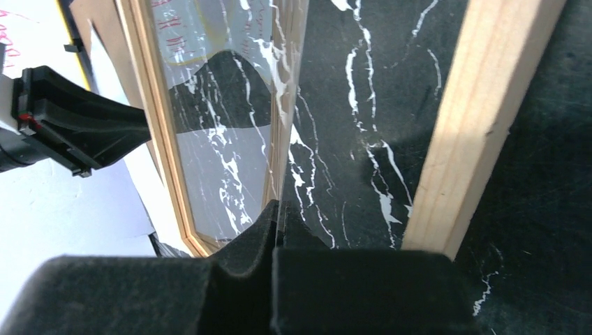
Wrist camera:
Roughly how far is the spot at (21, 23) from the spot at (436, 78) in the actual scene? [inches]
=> 28.9 inches
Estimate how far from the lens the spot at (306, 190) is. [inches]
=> Somewhere near 7.5 inches.
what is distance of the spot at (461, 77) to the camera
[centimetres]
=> 8.4 centimetres, roughly.
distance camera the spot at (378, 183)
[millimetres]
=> Maybe 142 millimetres.
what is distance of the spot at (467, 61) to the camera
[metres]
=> The depth is 0.082 metres.
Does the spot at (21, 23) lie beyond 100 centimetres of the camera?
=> no
